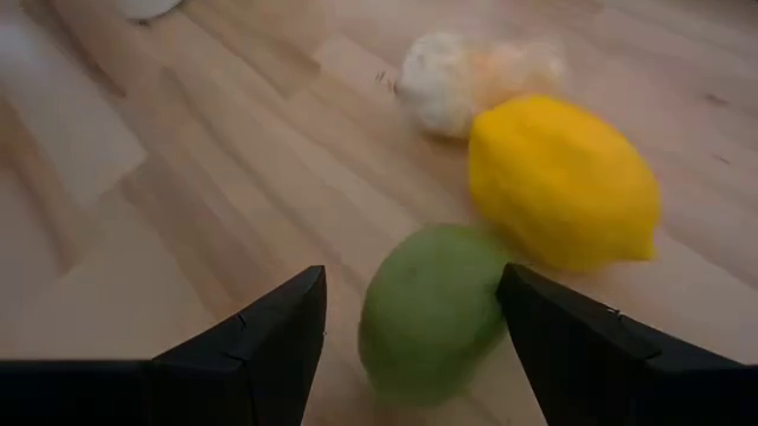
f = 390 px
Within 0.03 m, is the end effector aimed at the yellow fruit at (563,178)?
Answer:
no
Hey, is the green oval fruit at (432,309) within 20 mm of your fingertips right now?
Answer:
yes
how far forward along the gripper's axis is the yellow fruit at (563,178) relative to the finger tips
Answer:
11 mm ahead.
